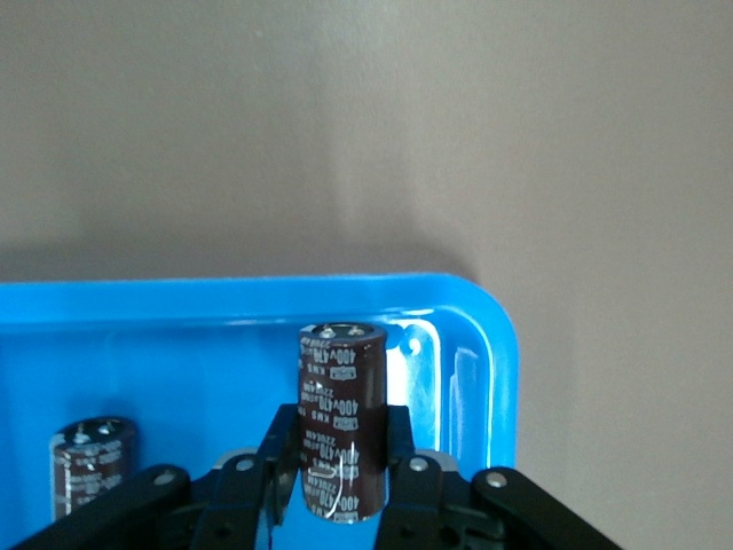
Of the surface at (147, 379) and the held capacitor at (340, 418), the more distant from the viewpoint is the surface at (147, 379).
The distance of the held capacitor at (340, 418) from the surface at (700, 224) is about 7.7 inches.
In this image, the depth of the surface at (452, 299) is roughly 6.7 inches.
